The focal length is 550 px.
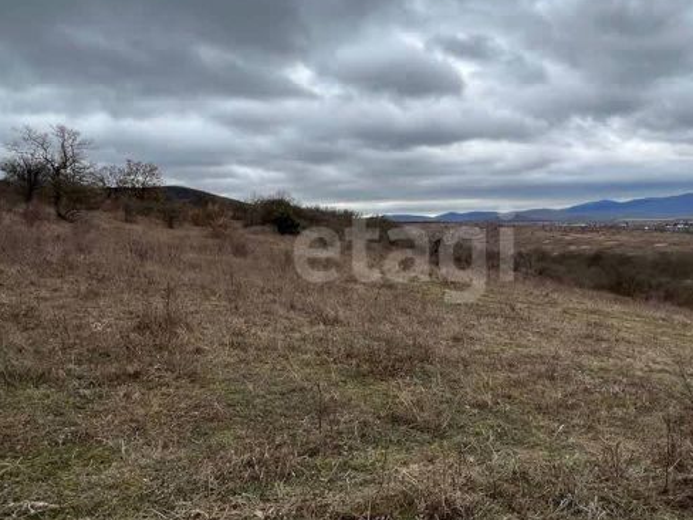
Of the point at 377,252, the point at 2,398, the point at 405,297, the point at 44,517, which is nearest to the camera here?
the point at 44,517

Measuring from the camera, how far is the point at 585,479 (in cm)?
328

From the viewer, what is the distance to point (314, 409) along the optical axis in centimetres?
456

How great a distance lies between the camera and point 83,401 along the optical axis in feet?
14.9

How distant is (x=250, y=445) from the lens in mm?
3811

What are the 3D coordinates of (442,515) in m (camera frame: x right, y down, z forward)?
(0.53, 1.37, 2.92)

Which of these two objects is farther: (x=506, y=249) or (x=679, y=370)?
(x=506, y=249)

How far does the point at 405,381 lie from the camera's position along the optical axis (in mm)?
5426

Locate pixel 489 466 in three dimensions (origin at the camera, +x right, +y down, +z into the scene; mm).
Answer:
(956, 1366, 3562)

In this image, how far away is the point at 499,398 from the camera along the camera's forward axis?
16.5 feet

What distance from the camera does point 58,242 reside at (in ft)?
46.8

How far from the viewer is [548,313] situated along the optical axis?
1167cm

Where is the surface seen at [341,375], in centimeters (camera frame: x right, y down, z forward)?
(-2, 117, 558)

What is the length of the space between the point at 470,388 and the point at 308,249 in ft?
59.5

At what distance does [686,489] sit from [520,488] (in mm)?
1012

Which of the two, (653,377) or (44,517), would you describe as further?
(653,377)

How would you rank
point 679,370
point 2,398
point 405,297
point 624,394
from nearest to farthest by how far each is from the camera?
1. point 2,398
2. point 624,394
3. point 679,370
4. point 405,297

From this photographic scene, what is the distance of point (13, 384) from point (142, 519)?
2.48m

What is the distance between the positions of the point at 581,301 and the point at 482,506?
47.1ft

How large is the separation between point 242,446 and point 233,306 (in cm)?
502

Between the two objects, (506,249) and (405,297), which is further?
(506,249)

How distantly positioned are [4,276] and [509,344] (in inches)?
321

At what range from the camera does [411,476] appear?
3319 millimetres
